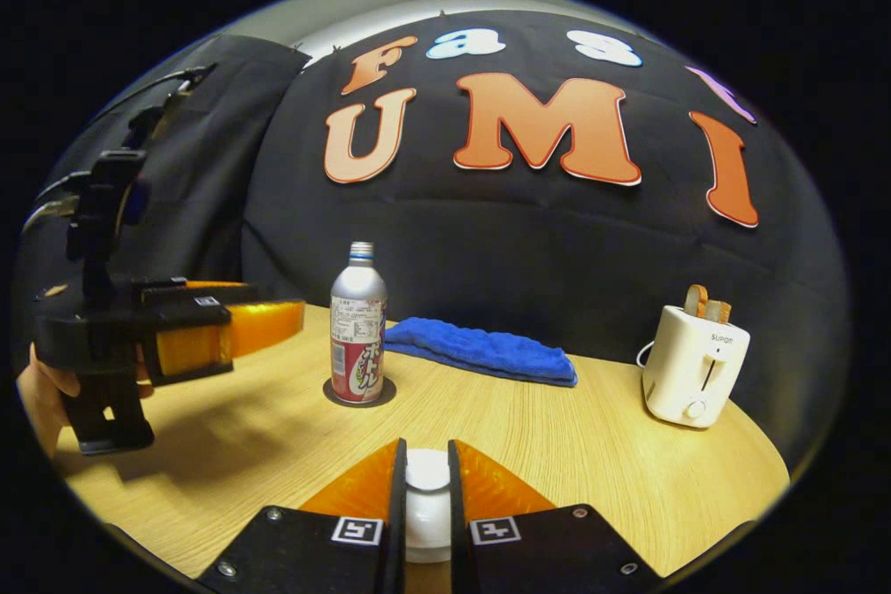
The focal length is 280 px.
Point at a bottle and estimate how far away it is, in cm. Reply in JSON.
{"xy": [360, 286], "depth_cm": 27.9}
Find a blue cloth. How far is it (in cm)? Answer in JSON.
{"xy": [486, 352], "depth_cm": 46.1}
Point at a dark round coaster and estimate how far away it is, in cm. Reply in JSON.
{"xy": [387, 394], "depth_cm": 35.4}
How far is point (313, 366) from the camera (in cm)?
40.9
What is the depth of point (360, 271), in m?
0.283
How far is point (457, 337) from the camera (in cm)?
51.1
